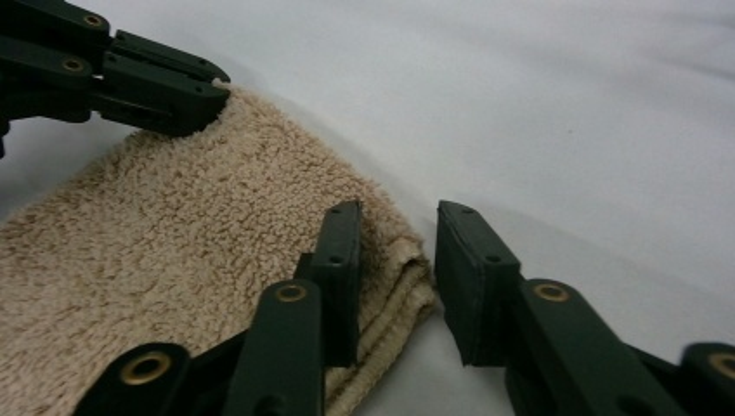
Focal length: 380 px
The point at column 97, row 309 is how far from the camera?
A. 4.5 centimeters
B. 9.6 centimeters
B
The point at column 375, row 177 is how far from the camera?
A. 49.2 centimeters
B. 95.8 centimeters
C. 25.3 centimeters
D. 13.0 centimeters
D
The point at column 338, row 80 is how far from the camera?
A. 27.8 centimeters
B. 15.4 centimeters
B
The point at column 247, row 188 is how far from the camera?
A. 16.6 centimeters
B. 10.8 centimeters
B
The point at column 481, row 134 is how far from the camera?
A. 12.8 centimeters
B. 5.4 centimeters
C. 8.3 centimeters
A
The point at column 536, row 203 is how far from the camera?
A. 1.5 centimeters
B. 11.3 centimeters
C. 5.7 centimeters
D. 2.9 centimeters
B
